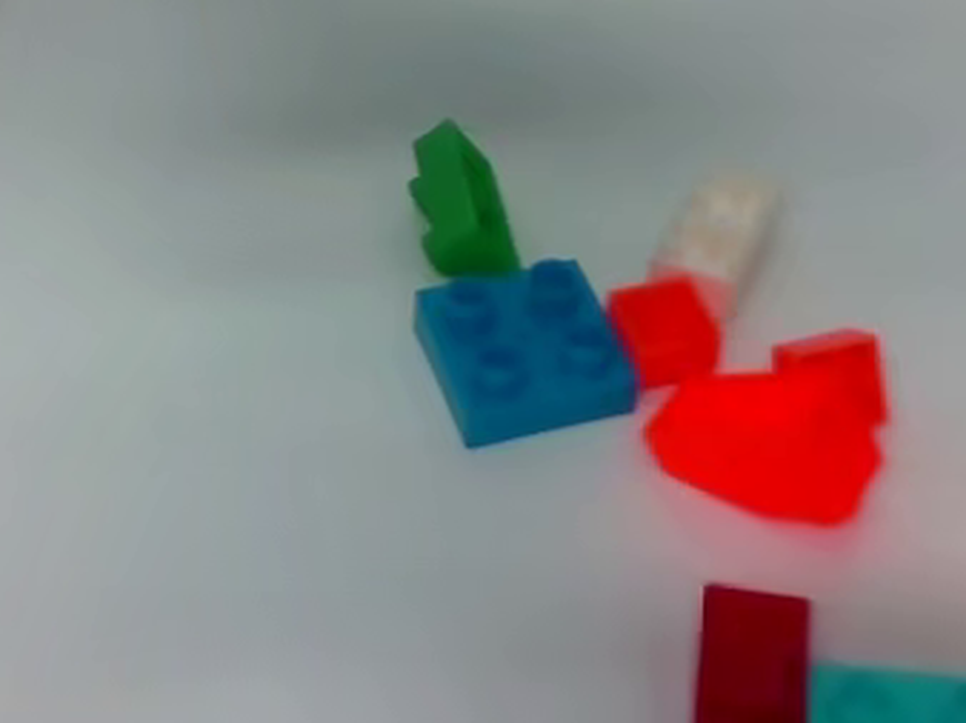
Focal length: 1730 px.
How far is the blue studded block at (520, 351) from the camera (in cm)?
30.1
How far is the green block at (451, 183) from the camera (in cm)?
35.3
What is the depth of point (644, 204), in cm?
34.5
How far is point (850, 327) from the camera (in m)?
0.319
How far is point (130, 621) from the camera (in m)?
0.274
